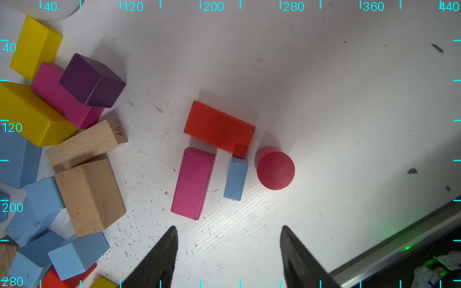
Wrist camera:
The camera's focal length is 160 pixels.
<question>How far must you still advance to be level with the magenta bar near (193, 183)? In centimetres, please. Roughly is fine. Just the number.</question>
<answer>6</answer>
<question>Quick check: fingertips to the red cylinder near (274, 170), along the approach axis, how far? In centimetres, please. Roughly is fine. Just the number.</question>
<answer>4</answer>
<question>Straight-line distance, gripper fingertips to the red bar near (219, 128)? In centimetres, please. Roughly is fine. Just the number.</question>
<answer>8</answer>
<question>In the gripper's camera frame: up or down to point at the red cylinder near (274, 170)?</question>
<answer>up</answer>
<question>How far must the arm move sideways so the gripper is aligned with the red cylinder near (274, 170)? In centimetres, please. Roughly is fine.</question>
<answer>4 right</answer>
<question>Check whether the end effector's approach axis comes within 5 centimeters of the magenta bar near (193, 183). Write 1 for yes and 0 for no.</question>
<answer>1</answer>
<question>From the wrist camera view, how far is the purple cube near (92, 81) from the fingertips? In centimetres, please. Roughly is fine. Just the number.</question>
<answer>15</answer>
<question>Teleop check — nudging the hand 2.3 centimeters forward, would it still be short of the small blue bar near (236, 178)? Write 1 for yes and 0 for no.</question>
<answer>1</answer>
